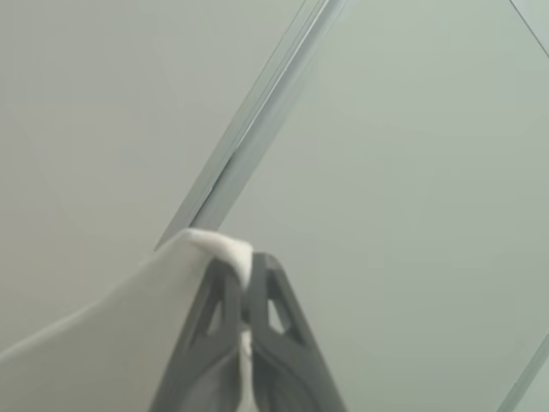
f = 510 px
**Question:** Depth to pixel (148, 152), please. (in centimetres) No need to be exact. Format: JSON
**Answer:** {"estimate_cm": 66}

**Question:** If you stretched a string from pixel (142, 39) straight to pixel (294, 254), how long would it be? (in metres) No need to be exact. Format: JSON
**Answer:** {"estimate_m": 0.38}

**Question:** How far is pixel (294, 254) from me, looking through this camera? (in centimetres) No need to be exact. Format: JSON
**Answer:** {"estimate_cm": 79}

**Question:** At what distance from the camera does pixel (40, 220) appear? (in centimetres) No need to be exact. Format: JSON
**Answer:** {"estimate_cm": 61}

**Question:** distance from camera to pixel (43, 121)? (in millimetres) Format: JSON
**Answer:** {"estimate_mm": 582}

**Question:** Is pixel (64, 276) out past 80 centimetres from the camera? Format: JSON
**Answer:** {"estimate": false}

